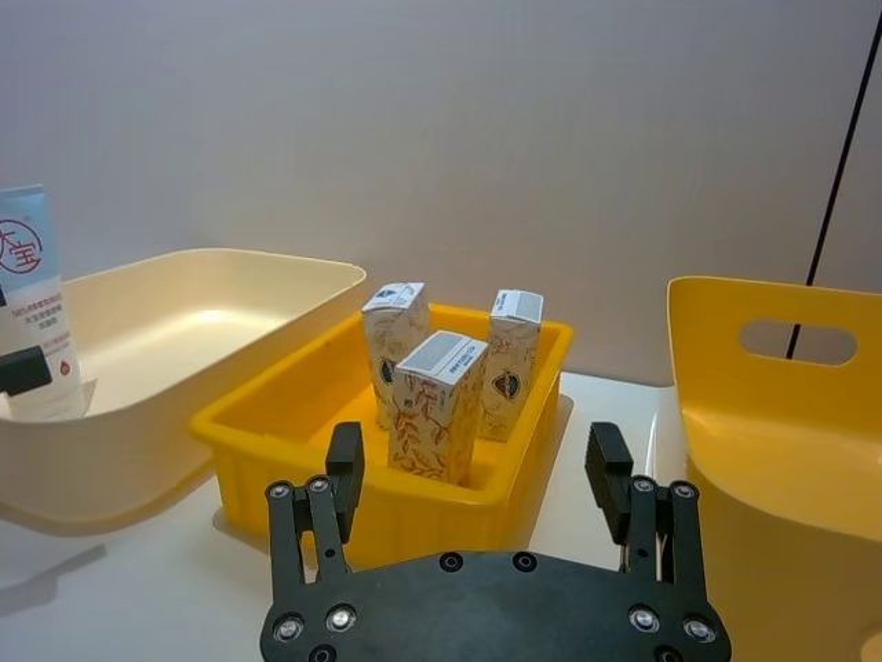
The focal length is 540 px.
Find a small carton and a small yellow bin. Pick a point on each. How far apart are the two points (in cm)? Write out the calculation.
Small carton: pixel (516, 317), depth: about 36.3 cm
Small yellow bin: pixel (430, 517), depth: about 25.0 cm
Difference in the image plane: about 11.0 cm
Depth difference = 36.3 - 25.0 = 11.3 cm
Distance = sqrt(difference in the image plane^2 + depth difference^2) = sqrt(11.0^2 + 11.3^2) = 15.8 cm
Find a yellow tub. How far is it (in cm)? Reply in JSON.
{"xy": [782, 433], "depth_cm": 42.3}
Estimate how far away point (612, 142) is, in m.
0.444
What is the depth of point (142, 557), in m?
0.296
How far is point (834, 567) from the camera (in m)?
0.163
